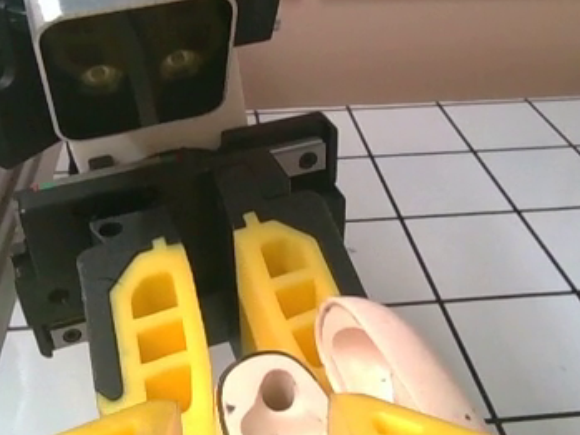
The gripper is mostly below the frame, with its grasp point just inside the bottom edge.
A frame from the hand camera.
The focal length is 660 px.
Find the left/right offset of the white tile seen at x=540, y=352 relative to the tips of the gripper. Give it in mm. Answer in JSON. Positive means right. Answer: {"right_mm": 191}
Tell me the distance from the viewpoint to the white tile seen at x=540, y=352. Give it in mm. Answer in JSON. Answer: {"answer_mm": 420}
